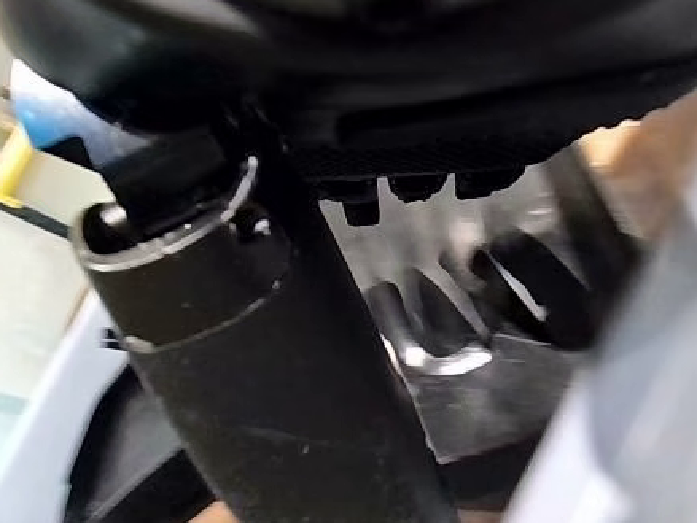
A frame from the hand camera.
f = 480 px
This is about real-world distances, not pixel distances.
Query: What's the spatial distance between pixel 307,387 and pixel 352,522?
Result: 1.0 inches
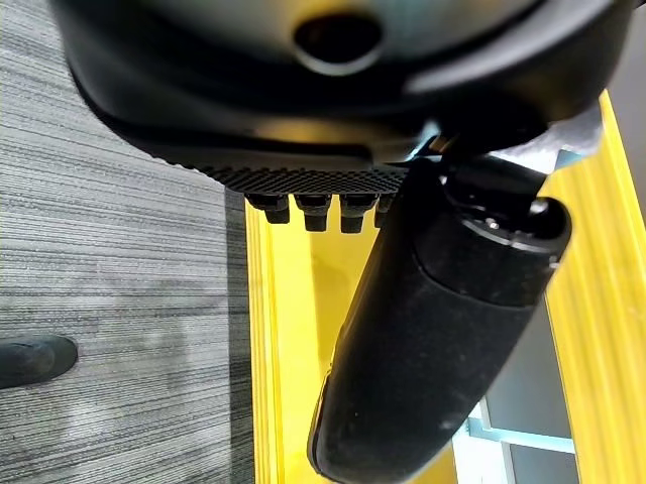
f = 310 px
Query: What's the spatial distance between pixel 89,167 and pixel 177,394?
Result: 15.6 inches
